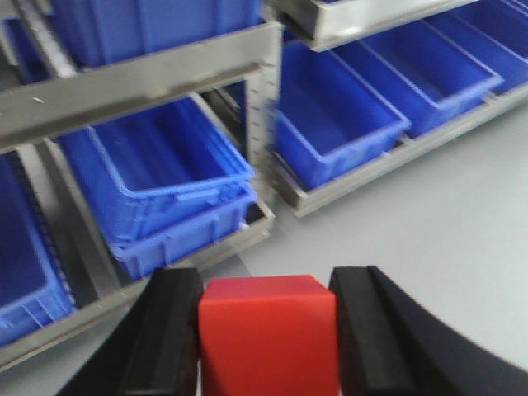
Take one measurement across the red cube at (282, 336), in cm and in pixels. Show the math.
True span ≈ 3.4 cm
Edge pixels: (200, 340), (336, 334)
Span in the image = √((336 - 200)² + (340 - 334)²) = 136 px
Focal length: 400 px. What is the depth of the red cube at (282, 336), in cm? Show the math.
Depth = focal length · true span / span in the image = 400 · 3.4 / 136 = 10.0 cm
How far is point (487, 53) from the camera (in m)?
1.640
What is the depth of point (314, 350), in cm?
10.2
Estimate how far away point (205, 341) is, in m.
0.102
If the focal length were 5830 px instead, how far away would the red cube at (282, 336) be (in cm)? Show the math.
Depth = focal length · true span / span in the image = 5830 · 3.4 / 136 = 145.8 cm
